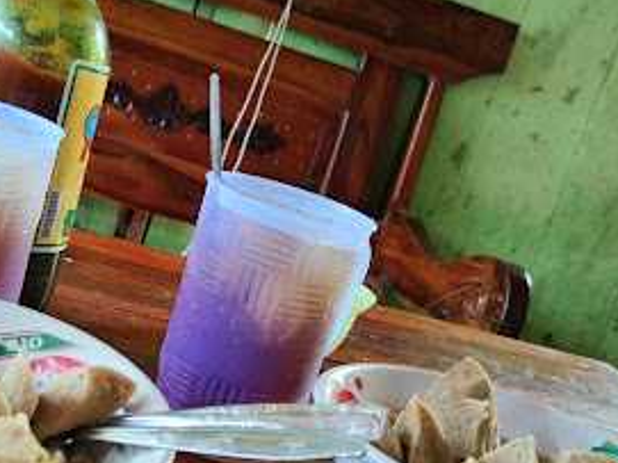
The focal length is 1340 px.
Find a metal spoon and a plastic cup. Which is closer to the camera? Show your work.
Metal spoon: at (251, 432), depth ≈ 48.9 cm
Plastic cup: at (261, 293), depth ≈ 59.3 cm
Comparison: 48.9 < 59.3
Closer to the camera: metal spoon
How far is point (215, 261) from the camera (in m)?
0.606
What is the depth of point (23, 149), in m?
0.593
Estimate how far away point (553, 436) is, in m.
0.609
